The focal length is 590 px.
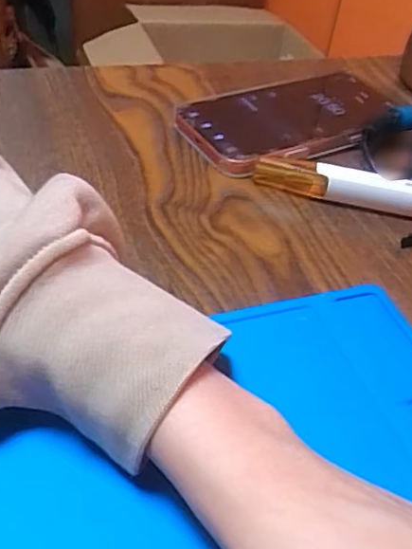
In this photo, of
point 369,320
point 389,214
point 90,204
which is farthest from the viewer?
point 389,214

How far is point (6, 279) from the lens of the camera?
19.4cm

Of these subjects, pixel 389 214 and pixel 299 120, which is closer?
pixel 389 214

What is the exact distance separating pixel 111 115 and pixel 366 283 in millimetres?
213

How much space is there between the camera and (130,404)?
0.188 meters

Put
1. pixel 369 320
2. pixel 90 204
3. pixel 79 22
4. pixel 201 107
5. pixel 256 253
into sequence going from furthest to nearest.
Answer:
pixel 79 22 → pixel 201 107 → pixel 256 253 → pixel 369 320 → pixel 90 204

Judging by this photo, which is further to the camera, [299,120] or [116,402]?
[299,120]

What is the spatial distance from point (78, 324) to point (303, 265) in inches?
6.07

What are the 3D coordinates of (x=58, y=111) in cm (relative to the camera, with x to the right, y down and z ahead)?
(-10.1, -11.1, 40.8)

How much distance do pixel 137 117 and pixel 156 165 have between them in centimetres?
6.1

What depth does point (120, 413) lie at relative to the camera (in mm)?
190

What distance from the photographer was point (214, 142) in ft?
1.252

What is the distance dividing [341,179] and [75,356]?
0.220m

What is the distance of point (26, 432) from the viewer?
0.224 metres

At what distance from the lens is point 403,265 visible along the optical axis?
326 millimetres

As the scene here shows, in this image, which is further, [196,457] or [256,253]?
[256,253]

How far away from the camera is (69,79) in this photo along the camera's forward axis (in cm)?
44.6

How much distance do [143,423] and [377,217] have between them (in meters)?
0.225

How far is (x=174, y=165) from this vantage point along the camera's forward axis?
37.5 centimetres

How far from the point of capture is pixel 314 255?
32.2 cm

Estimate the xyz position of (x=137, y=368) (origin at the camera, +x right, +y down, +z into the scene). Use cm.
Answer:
(-2.2, 3.0, 19.1)

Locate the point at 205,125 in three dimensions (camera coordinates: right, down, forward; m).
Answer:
(-0.001, -0.099, 0.395)

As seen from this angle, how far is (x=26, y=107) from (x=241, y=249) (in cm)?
19.4
